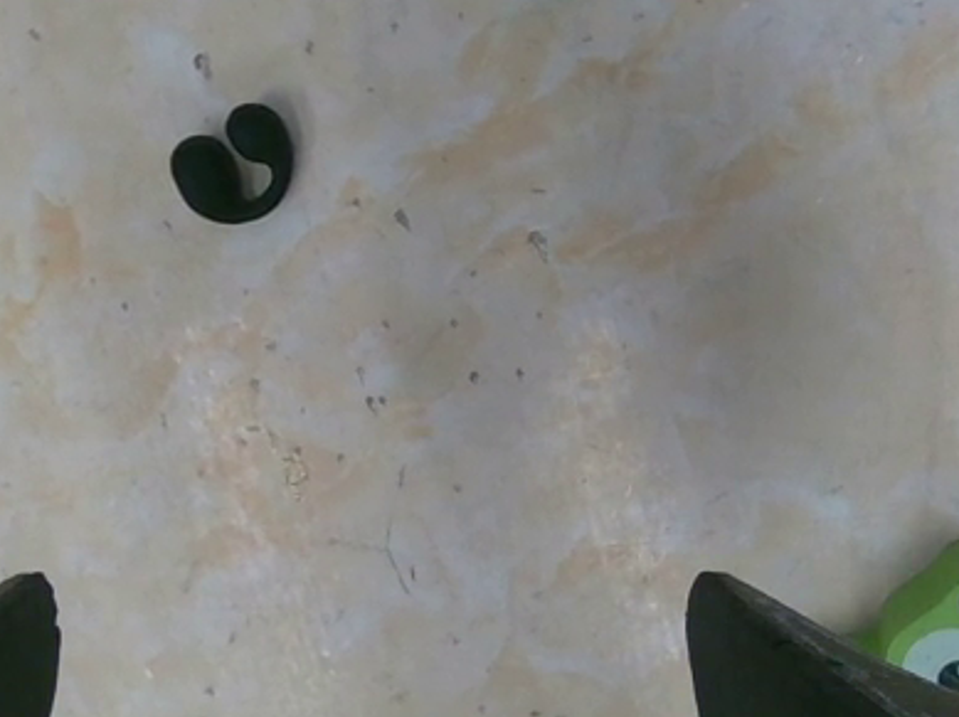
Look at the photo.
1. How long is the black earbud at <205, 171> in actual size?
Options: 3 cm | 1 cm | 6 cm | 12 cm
3 cm
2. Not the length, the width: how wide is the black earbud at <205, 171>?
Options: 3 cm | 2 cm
2 cm
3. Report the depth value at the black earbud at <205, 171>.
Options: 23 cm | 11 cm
23 cm
